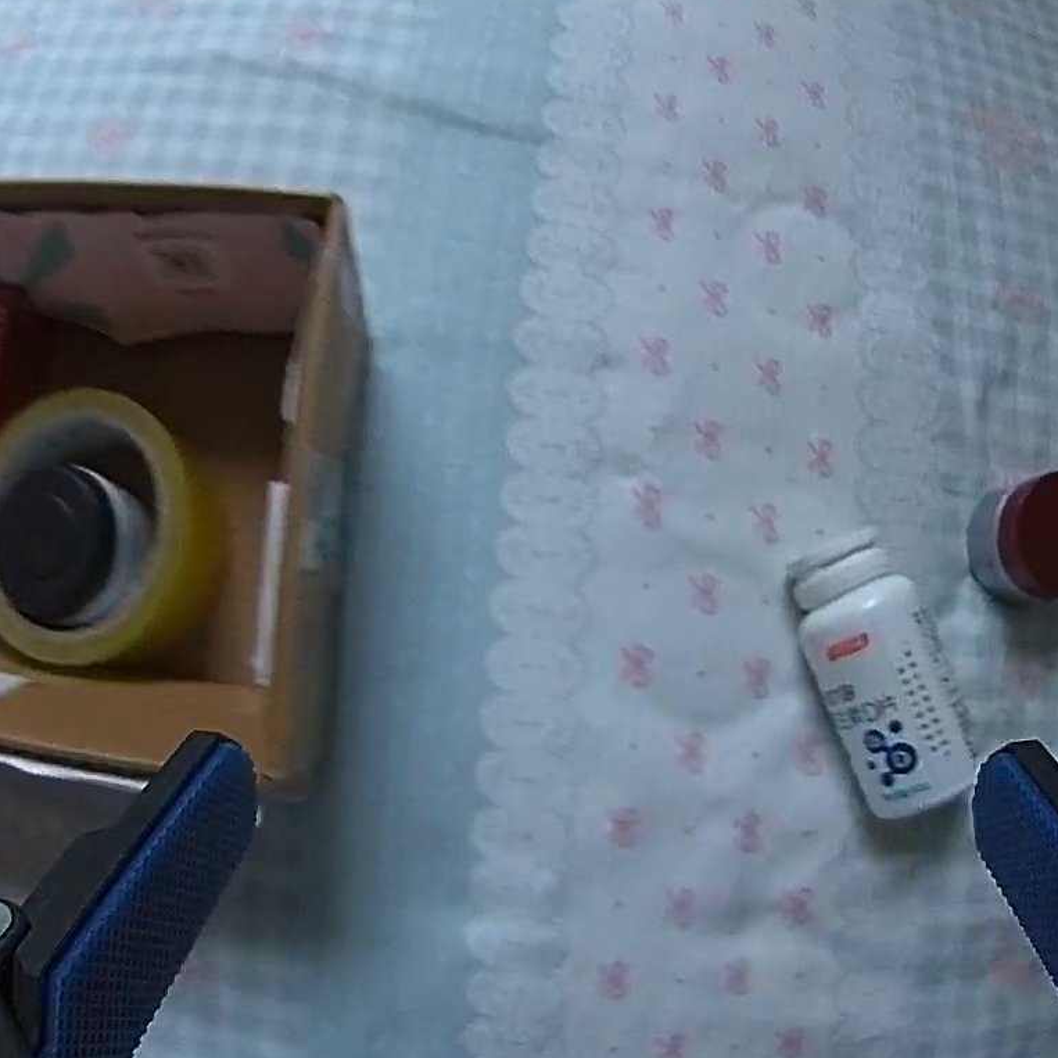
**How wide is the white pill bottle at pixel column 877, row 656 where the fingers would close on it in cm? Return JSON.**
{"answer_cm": 4.7}

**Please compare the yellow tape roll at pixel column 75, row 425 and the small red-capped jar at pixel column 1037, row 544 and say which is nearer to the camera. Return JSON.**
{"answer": "yellow tape roll"}

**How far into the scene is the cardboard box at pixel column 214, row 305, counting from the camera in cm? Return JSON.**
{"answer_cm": 28.0}

